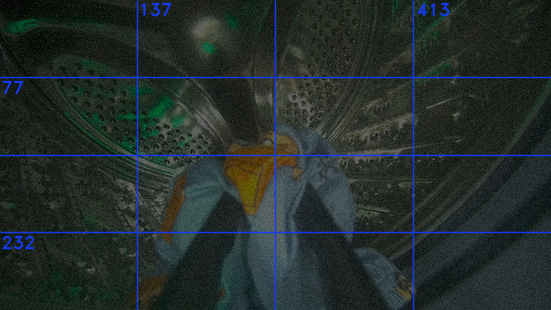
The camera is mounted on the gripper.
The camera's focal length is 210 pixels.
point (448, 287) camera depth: 11.4 cm
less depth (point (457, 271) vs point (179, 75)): point (457, 271)
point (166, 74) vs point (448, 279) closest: point (448, 279)
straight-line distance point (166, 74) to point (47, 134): 16.3 cm
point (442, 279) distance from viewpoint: 11.7 cm
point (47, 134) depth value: 24.3 cm
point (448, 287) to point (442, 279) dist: 0.5 cm
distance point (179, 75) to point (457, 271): 33.8 cm
